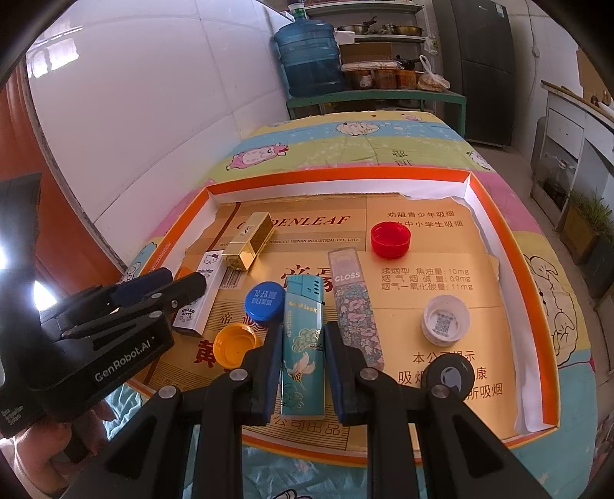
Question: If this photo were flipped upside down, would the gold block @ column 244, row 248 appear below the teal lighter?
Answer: yes

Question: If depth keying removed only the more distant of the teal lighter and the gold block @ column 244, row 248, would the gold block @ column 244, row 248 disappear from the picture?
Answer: yes

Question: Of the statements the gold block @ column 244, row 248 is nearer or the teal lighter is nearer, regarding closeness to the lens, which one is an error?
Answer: the gold block is nearer

